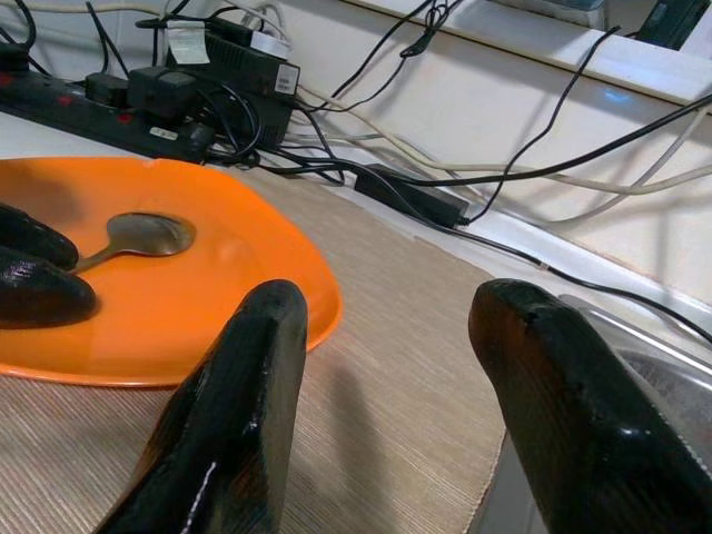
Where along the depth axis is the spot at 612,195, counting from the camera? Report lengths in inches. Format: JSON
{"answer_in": 18.6}

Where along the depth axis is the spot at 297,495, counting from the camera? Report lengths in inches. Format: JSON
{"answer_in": 6.1}

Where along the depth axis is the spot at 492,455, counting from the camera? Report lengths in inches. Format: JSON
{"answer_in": 8.1}

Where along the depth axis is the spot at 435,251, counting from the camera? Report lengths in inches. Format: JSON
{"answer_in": 17.1}

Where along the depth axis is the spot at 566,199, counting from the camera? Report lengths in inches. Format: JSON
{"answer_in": 19.6}

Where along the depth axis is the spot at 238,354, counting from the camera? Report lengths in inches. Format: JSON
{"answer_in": 2.7}

